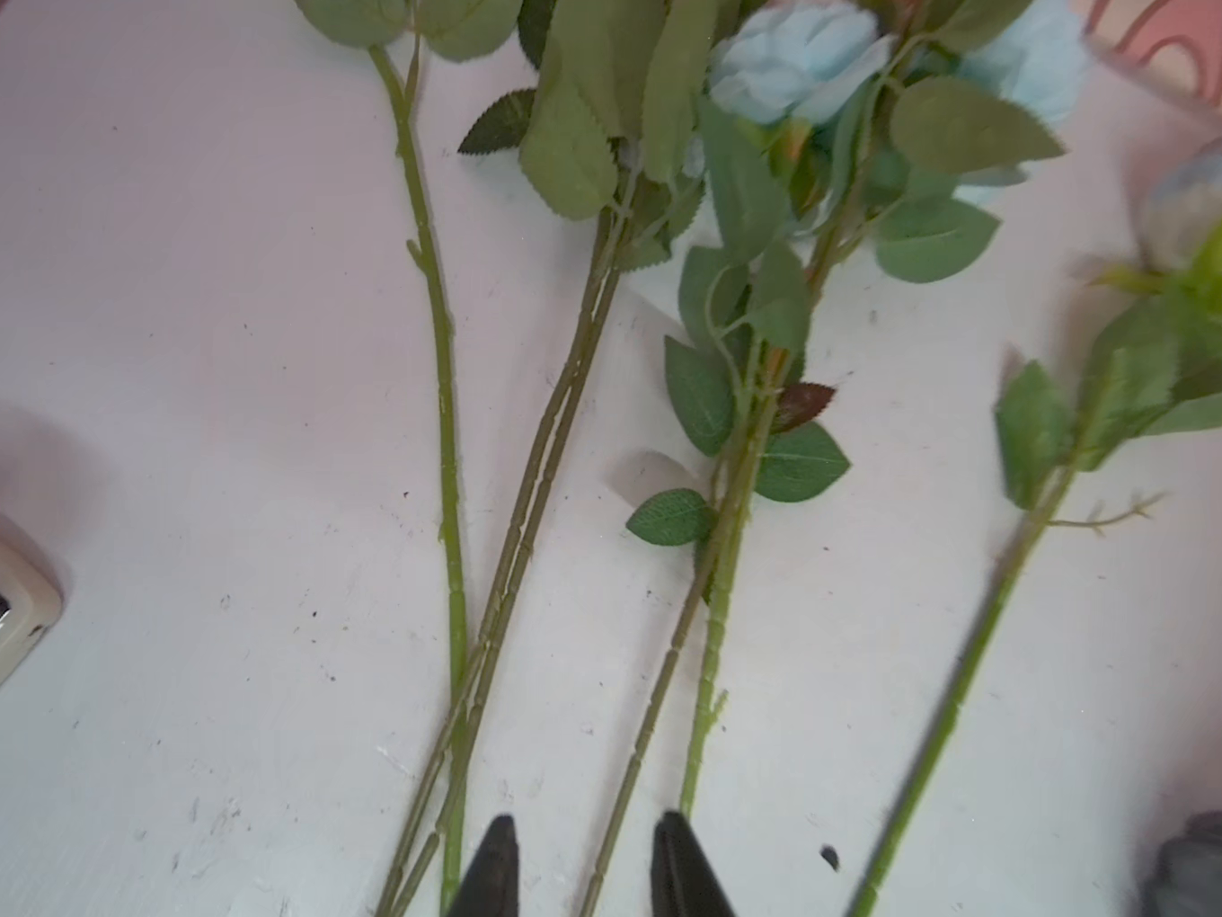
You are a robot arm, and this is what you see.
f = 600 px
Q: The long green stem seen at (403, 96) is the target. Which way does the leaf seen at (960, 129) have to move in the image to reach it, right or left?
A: Left.
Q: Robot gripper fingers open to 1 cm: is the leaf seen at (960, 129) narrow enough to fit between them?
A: No.
